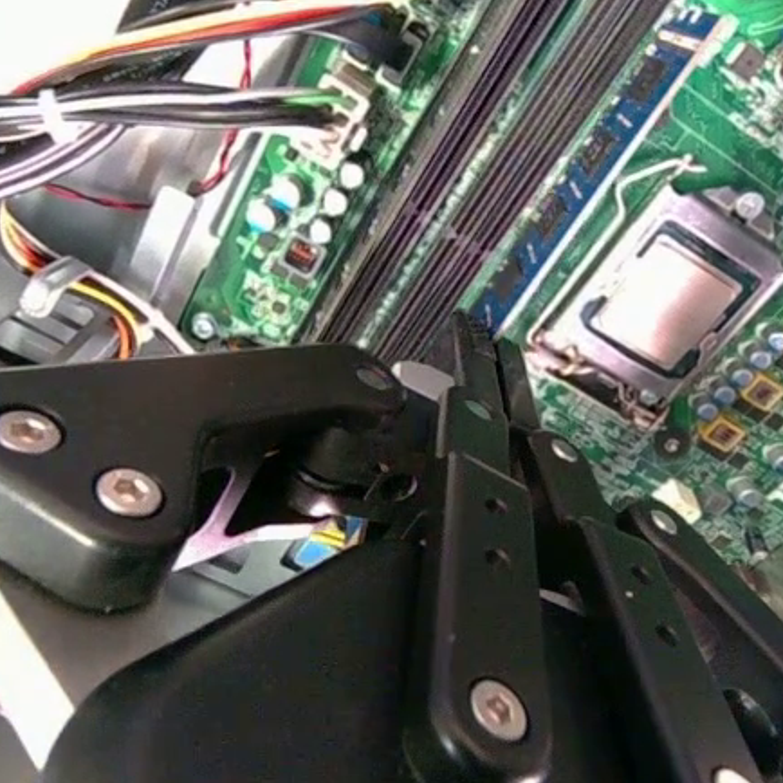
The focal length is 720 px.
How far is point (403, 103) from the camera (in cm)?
18.2
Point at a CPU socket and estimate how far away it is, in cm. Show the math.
Position in the image: (646, 311)
Opposite edges: (579, 384), (737, 216)
Size in the image = √((737 - 579)² + (384 - 216)²) = 231 px
Actual size ≈ 6.5 cm
Depth = focal length · actual size / size in the image = 720 · 6.5 / 231 = 20.3 cm
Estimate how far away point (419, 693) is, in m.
0.07
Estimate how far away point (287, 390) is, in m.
0.10
